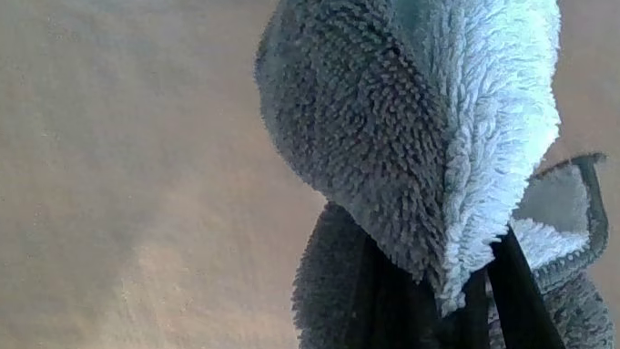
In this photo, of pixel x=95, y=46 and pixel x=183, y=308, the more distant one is pixel x=183, y=308.
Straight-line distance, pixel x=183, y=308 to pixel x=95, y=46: 15.7 cm.
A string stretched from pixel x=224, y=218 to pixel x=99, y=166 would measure 6.8 cm.
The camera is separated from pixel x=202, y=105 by 30.3 cm.
